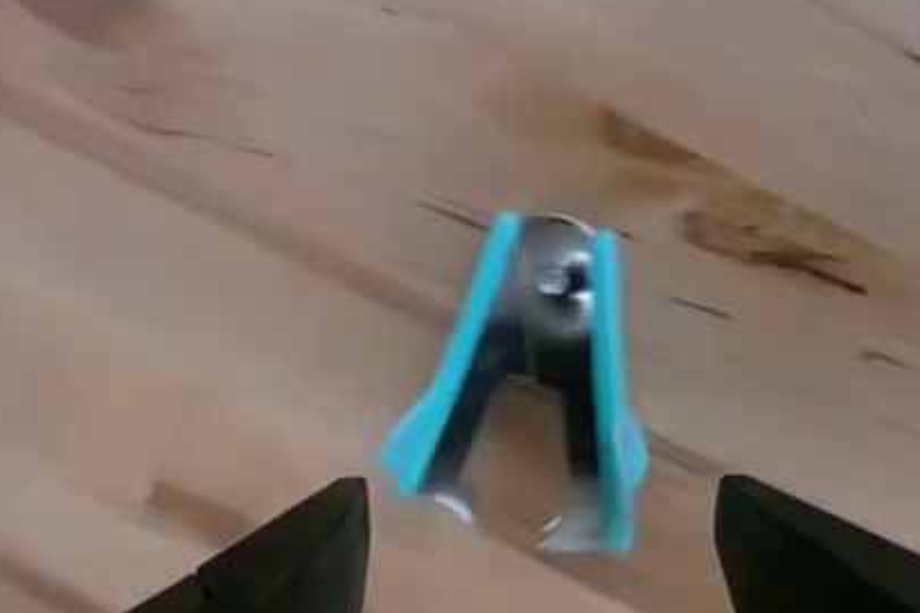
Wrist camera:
To be level with the teal stapler remover at (x=526, y=368), the gripper must still advance 3 centimetres.
In the gripper frame, the vertical correction needed to align with the teal stapler remover at (x=526, y=368) is 1 centimetre up.
